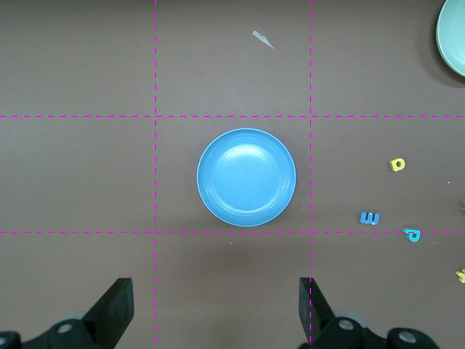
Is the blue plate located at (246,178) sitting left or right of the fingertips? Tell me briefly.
Looks like right.
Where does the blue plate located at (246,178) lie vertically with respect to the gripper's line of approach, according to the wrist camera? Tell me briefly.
A correction of 2.4 centimeters up.
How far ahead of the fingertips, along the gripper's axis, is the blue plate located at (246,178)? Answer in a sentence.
It's 42.0 centimeters.
